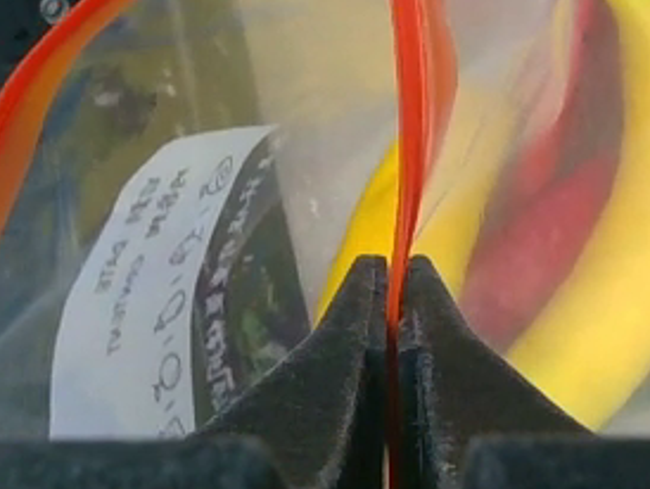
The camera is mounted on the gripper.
Give the depth of point (x=515, y=388) relative to the camera. (Unit: cm) Tell me briefly.
Approximately 9.0 cm.

Give the depth of point (x=513, y=475) relative to the camera. (Unit: cm) Tell me briefly.
Approximately 3.4 cm.

Give the depth of point (x=22, y=475) relative to the camera. (Unit: cm) Tell me briefly.
Approximately 3.5 cm.

Give the depth of point (x=105, y=468) relative to the camera. (Unit: cm) Tell me briefly.
Approximately 3.5 cm.

Give the depth of point (x=575, y=468) relative to the camera. (Unit: cm) Tell me briefly.
Approximately 3.4 cm.

Measure how far point (x=105, y=468) and point (x=575, y=468) are from each other. (Unit: cm) Tell me briefly.
Looks like 1.7 cm.

